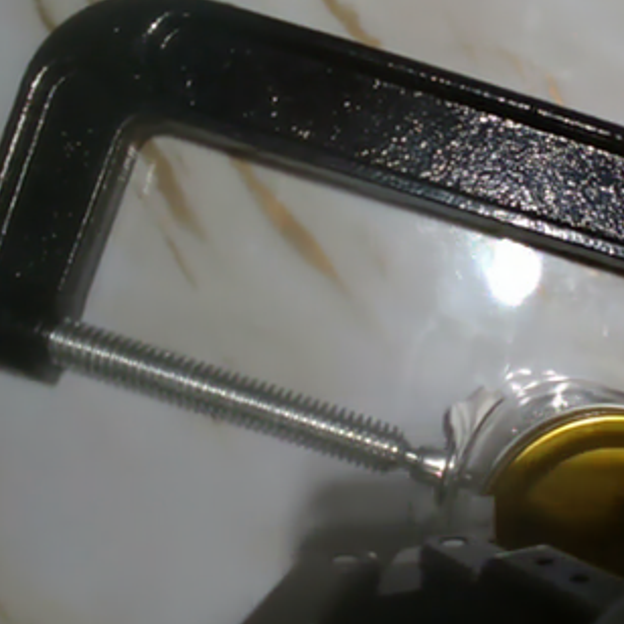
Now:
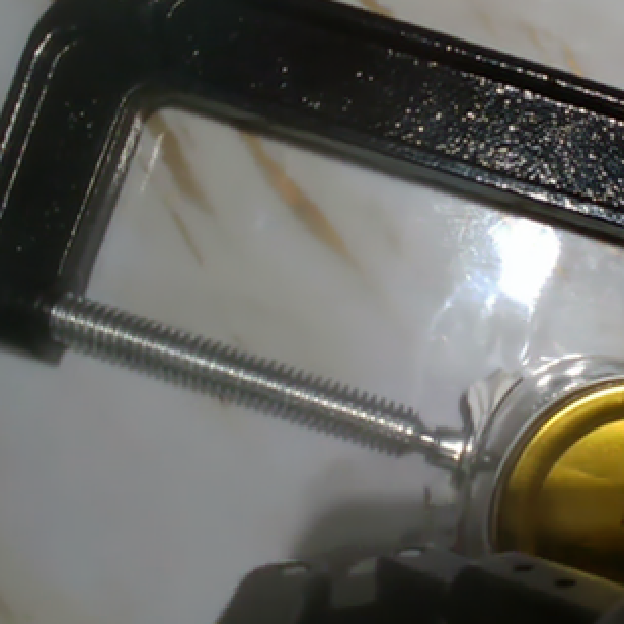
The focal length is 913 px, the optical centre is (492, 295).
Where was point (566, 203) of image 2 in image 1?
[545, 229]
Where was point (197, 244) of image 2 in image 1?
[190, 267]
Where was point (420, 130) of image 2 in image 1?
[405, 158]
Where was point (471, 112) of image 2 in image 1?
[455, 140]
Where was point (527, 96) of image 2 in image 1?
[509, 124]
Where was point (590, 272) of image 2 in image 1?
[569, 293]
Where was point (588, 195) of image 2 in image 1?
[567, 221]
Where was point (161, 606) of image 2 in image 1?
[157, 616]
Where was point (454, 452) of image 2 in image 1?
[437, 470]
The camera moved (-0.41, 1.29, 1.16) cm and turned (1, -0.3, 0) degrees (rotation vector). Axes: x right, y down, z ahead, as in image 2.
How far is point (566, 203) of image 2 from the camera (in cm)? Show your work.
Match in image 1: (545, 229)
Lens distortion: small
With the camera's turn undone = (545, 229) rotated by (-1, 0.3, 0) degrees = (550, 245)
Disparity in y = 245 − 203 = 42 px
Pixels from centre = 245 − 295 = -50 px
Depth = (focal length × move down − pixels from centre × move ahead) / disparity = (913 × 1.29 − (-50) × 1.16) / 42 = (1177.77 − (-58)) / 42 = 1235.77 / 42 = 29.4 cm
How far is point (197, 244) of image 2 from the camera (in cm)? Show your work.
Match in image 1: (190, 267)
Lens distortion: small
With the camera's turn undone = (190, 267) rotated by (-1, 0.3, 0) degrees = (195, 283)
Disparity in y = 283 − 244 = 39 px
Pixels from centre = 283 − 295 = -12 px
Depth = (focal length × move down − pixels from centre × move ahead) / disparity = (913 × 1.29 − (-12) × 1.16) / 39 = (1177.77 − (-13.92)) / 39 = 1191.69 / 39 = 30.6 cm
